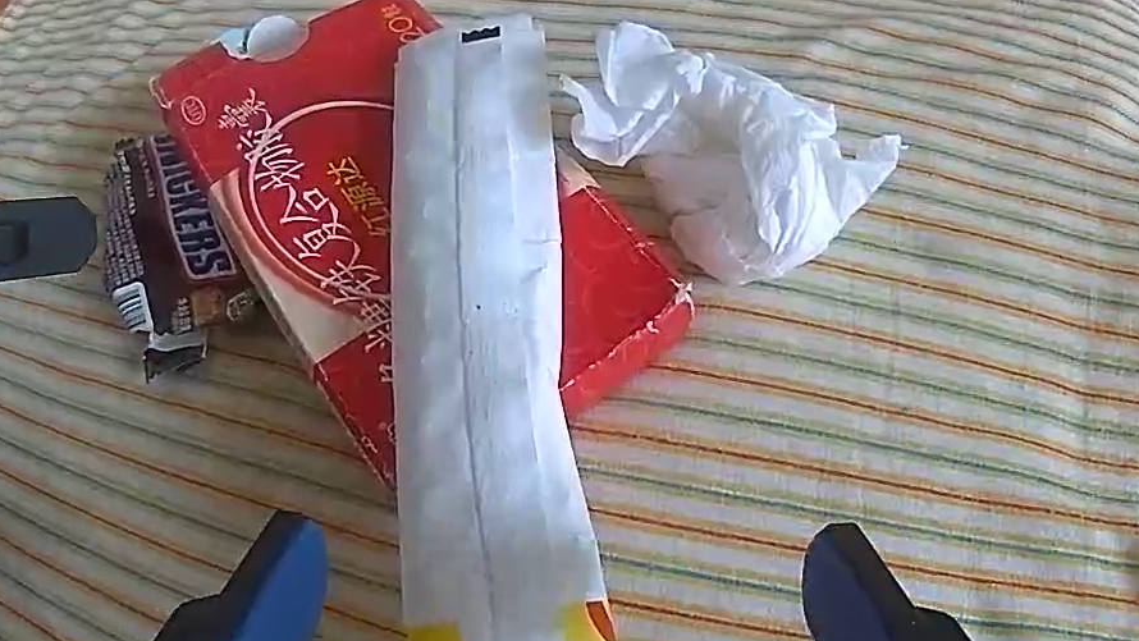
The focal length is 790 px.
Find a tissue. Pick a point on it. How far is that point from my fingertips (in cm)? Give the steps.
Where the fingertips would meet: at (561, 530), depth ≈ 12.9 cm
Tissue: at (750, 172), depth ≈ 17.1 cm
Forward = object depth - fingertip depth = 17.1 - 12.9 = 4.2 cm
Right of the fingertips ≈ 4.3 cm
Down from the fingertips ≈ -6.8 cm
Distance = √(forward² + right² + down²) = √(4.2² + 4.3² + (-6.8)²) = 9.1 cm
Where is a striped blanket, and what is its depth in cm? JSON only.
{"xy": [1048, 369], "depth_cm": 16.9}
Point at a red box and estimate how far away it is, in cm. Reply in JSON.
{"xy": [288, 142], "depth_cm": 19.2}
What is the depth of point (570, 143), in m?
0.211
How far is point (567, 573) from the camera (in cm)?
13.5
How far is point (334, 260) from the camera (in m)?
0.178
